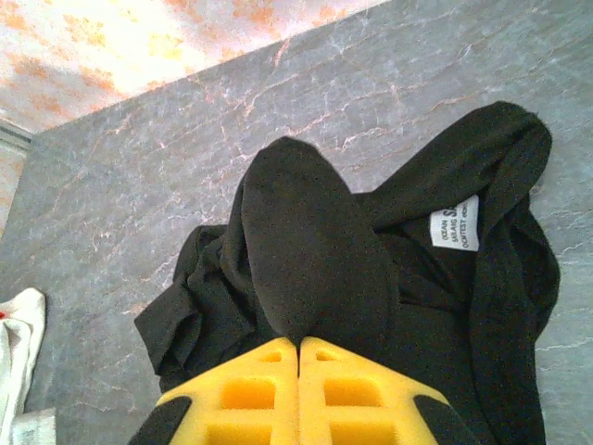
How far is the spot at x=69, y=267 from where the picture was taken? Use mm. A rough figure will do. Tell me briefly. The camera is 491 millimetres from the spot at x=69, y=267.
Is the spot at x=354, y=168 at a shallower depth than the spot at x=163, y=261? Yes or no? Yes.
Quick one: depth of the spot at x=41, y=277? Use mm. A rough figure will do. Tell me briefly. The camera is 518 millimetres from the spot at x=41, y=277.
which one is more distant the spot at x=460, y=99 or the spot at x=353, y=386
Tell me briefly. the spot at x=460, y=99
